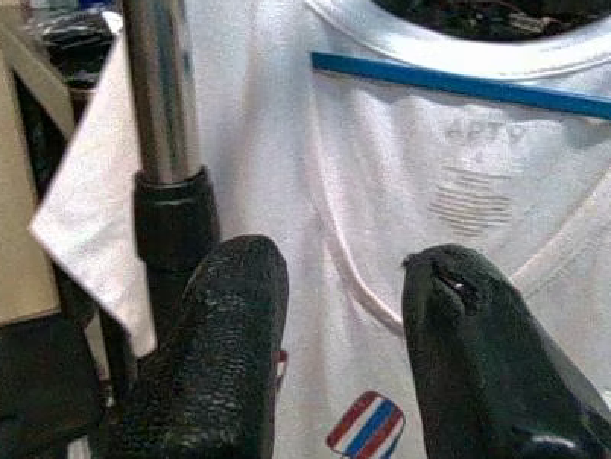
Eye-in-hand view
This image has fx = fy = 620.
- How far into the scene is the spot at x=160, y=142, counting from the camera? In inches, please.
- Around 8.1 inches
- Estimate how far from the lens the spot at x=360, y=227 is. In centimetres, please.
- Around 32.6 centimetres
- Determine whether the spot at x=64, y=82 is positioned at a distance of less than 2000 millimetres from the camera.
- Yes
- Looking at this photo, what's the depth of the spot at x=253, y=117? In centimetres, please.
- Around 31.8 centimetres
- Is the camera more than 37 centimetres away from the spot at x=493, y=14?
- No
